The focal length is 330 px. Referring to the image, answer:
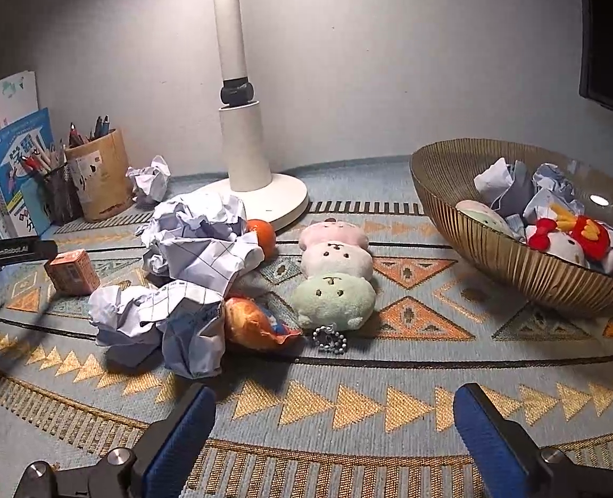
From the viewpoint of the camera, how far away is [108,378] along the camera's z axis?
0.184 meters

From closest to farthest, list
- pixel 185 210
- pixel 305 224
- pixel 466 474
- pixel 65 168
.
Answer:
pixel 466 474, pixel 185 210, pixel 305 224, pixel 65 168

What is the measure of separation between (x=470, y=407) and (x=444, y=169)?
277mm

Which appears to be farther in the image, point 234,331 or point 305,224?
point 305,224

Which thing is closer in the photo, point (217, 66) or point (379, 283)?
point (379, 283)

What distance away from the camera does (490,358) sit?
0.552 ft

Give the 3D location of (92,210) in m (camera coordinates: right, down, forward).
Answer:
(-0.318, -0.068, 0.414)

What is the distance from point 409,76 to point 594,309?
0.325 meters

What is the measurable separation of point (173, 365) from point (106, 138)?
0.377 meters

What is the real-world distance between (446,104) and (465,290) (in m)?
0.255

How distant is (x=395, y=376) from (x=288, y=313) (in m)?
0.086

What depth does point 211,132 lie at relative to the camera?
42.9 centimetres

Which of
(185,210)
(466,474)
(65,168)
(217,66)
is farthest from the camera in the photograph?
(65,168)

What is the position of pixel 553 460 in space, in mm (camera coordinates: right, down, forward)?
(59, 48, 49)

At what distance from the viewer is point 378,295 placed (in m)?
0.228

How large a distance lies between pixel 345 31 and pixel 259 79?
0.122 metres

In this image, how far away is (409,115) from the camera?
37.3 centimetres

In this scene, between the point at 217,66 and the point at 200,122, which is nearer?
the point at 217,66

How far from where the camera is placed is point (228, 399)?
16.6cm

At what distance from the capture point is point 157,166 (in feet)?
1.385

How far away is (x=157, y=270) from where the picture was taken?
0.826 ft

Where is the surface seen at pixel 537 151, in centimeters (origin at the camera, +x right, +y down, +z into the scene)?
(26.8, -12.8, 30.8)

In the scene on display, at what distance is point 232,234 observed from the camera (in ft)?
0.755
